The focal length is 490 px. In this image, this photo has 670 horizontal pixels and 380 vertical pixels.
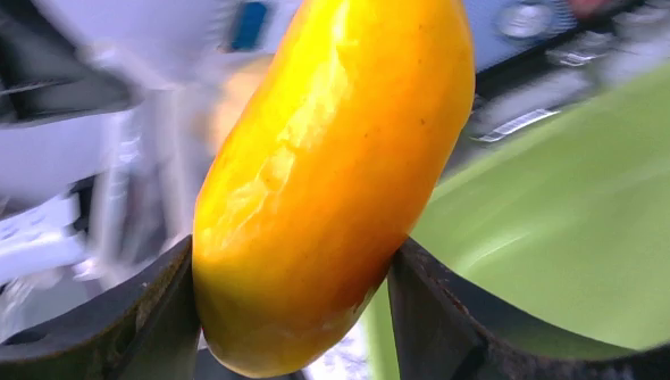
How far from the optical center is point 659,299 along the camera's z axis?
0.311 meters

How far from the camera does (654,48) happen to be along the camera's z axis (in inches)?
13.83

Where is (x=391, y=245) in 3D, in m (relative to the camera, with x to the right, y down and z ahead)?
(0.013, 0.013, 0.118)

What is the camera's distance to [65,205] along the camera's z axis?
486 mm

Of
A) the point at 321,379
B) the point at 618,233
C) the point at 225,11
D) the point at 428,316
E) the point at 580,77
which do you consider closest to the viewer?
the point at 428,316

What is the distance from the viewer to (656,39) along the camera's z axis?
1.153 ft

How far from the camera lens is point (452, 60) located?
0.106 meters

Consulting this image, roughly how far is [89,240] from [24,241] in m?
0.061

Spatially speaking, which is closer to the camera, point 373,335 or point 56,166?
point 373,335

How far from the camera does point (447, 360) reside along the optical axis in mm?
86

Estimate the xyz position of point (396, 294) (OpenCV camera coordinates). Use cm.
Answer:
(1.5, 2.6, 12.7)

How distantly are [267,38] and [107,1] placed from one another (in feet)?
0.815

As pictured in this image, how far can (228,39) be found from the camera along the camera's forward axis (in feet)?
2.089

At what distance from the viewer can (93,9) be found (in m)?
0.661

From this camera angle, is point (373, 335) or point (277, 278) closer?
point (277, 278)

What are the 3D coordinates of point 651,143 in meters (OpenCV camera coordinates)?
(0.207, -0.030, 0.334)

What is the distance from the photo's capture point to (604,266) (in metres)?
0.333

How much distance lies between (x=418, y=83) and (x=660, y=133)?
0.302 metres

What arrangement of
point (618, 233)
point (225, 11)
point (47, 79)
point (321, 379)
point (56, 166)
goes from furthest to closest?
point (56, 166), point (225, 11), point (321, 379), point (618, 233), point (47, 79)

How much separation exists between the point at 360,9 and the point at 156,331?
0.242ft

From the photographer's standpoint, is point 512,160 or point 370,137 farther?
point 512,160

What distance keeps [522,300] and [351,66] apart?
1.005 feet

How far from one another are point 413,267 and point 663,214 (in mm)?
283
